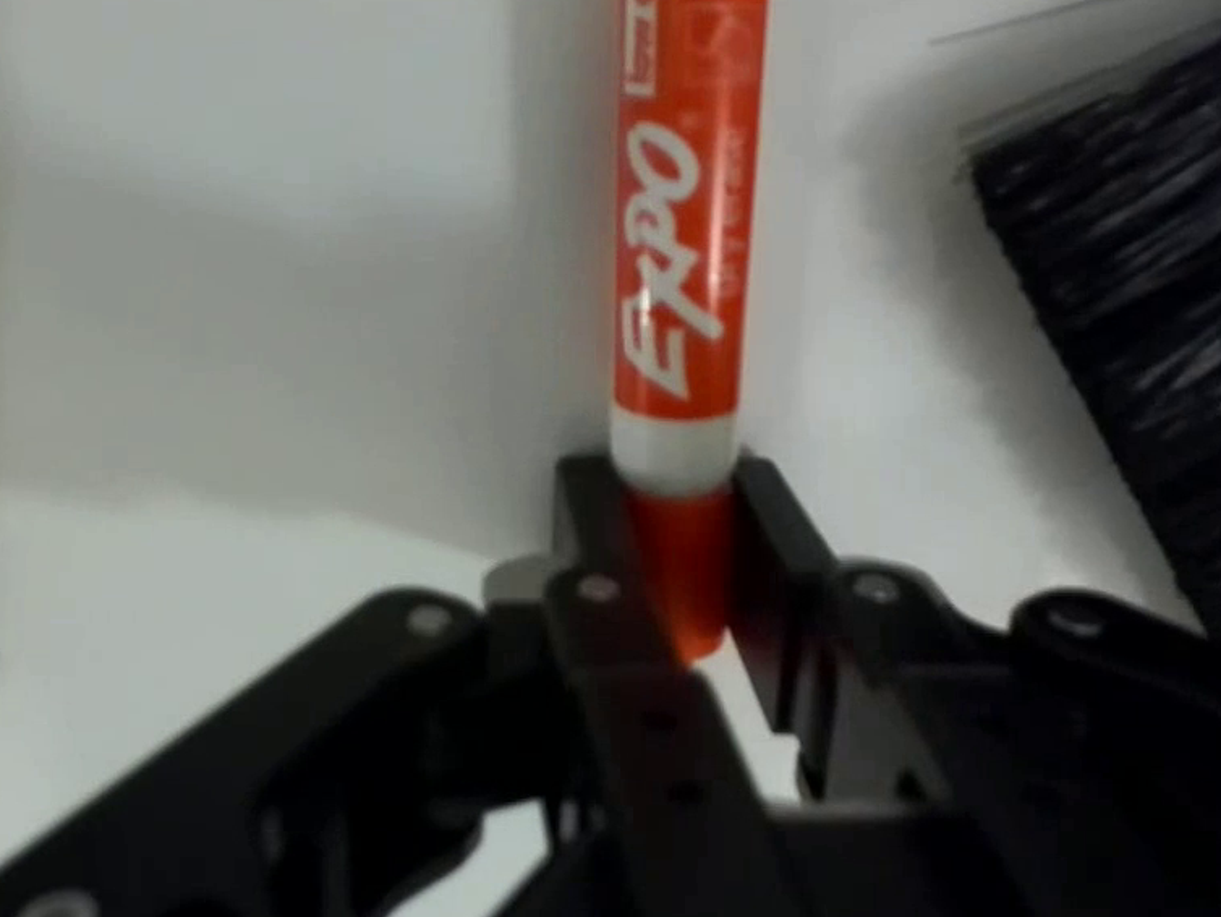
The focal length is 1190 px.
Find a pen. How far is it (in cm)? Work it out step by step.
Location: (690, 146)
Edge pixels: (615, 234), (751, 242)
Size in pixels = √((751 − 615)² + (242 − 234)²) = 136 px
Actual size ≈ 1.6 cm
Distance = focal length × actual size / size in pixels = 1190 × 1.6 / 136 = 14.0 cm
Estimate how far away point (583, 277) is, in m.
0.161
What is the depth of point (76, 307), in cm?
16.3
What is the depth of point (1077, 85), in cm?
14.8
